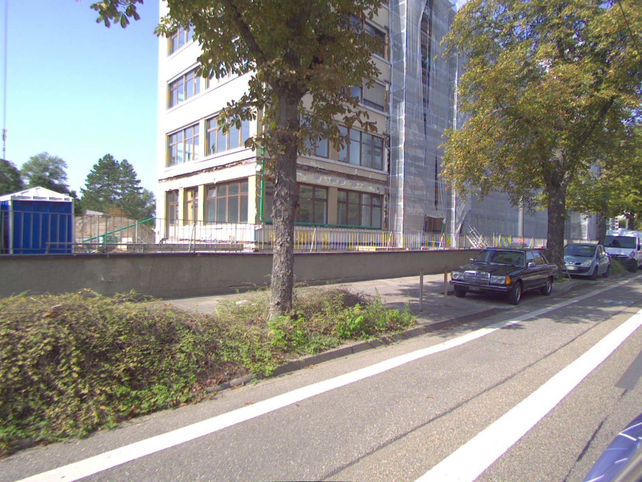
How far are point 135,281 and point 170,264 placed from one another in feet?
2.68

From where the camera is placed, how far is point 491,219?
39157mm

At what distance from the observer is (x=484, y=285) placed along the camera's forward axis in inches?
412

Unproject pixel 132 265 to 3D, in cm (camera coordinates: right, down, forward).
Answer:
(-394, 49, 824)

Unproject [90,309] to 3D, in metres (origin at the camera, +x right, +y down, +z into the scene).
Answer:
(-4.24, 1.22, 7.24)

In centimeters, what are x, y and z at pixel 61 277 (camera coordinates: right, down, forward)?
(-484, 65, 733)

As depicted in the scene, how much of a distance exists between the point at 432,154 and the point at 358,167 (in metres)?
7.49

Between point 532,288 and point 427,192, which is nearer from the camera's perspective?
point 532,288

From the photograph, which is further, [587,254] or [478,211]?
[478,211]

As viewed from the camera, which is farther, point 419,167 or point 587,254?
point 419,167

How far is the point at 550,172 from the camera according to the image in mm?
16343

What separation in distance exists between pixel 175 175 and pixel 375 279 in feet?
66.3

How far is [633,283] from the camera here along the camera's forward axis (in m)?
15.9

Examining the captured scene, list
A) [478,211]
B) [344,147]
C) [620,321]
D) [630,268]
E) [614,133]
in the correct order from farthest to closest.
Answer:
[478,211], [630,268], [614,133], [620,321], [344,147]

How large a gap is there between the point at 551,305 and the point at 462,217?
24.0m

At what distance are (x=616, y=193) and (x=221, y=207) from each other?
2461 centimetres

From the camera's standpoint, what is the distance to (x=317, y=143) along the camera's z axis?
5.90m

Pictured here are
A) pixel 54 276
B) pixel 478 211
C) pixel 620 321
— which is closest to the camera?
pixel 54 276

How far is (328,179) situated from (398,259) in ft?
37.6

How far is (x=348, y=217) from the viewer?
2705 cm

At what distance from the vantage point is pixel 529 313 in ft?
29.5

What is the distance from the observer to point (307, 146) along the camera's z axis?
580cm

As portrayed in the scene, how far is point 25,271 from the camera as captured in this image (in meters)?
6.96
